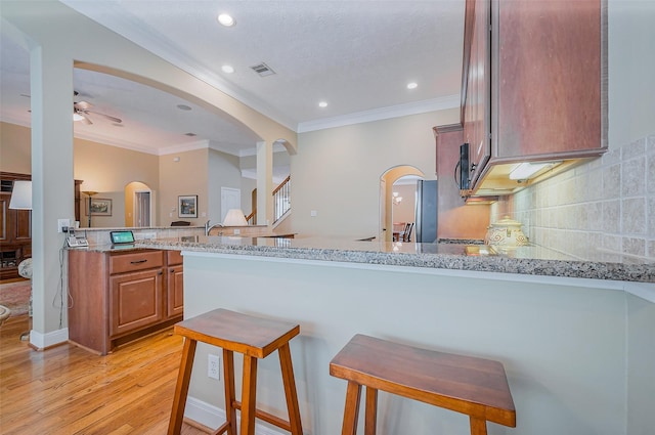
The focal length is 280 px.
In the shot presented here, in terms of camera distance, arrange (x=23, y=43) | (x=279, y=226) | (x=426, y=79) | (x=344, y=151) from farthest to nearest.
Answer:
(x=279, y=226), (x=344, y=151), (x=426, y=79), (x=23, y=43)

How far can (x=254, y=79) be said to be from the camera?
3861mm

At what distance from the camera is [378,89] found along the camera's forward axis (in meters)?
4.17

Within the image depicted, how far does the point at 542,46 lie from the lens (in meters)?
0.91

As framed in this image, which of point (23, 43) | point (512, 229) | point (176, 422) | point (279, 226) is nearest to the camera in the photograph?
point (176, 422)

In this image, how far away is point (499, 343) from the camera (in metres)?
0.88

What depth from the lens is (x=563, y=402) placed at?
811 mm

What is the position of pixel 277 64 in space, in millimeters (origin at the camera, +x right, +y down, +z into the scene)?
(-632, -1942, 3504)

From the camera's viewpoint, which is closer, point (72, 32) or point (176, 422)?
point (176, 422)

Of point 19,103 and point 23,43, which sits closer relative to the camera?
point 23,43

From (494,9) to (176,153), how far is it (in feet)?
25.2

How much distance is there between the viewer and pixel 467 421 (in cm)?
93

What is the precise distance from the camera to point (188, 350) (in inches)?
45.3

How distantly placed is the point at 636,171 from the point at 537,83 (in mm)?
398

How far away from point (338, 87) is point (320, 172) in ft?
5.90

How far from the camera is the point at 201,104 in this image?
3.75m

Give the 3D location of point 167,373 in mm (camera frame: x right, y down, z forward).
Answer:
(-1212, 1177, 2082)

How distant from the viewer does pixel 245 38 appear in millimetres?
2969

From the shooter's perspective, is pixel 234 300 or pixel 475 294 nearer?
pixel 475 294

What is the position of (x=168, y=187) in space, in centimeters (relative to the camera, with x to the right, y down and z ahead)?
(-420, -78, 727)

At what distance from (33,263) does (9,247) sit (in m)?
3.82

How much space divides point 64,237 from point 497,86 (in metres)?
3.42

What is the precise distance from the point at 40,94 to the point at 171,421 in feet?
9.16
